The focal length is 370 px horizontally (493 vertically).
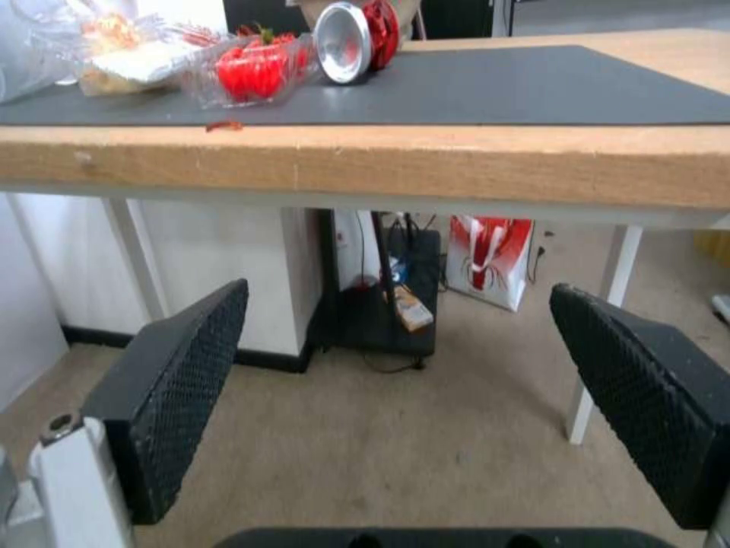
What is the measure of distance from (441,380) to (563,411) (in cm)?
33.6

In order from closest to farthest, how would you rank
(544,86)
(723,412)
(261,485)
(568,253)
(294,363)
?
1. (723,412)
2. (544,86)
3. (261,485)
4. (294,363)
5. (568,253)

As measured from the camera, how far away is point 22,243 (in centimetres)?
114.9

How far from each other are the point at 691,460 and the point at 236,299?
10.6 centimetres

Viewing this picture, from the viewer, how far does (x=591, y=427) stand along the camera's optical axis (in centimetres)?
96.3

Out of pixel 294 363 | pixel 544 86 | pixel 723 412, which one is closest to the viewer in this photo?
pixel 723 412

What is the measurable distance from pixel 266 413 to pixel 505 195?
3.272 feet

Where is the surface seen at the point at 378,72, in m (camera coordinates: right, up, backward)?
(0.015, 0.155, -0.371)

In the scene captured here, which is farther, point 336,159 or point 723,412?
point 336,159

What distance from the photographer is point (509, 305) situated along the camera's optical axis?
1.347 meters

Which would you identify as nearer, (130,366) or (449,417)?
(130,366)

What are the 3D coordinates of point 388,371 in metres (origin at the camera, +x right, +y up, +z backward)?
(0.080, -0.220, -1.154)

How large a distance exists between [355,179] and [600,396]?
13.5cm

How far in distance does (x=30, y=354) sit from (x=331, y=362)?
978 millimetres

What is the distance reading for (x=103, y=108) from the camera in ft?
1.041

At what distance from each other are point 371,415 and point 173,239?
2.253 feet

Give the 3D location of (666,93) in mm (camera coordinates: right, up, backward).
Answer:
(181, 82, -215)

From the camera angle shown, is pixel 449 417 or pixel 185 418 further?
pixel 449 417

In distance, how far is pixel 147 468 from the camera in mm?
67

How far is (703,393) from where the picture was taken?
0.070 meters

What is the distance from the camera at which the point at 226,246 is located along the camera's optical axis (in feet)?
3.429

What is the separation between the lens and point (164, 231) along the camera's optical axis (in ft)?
3.510

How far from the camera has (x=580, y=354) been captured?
0.343 ft
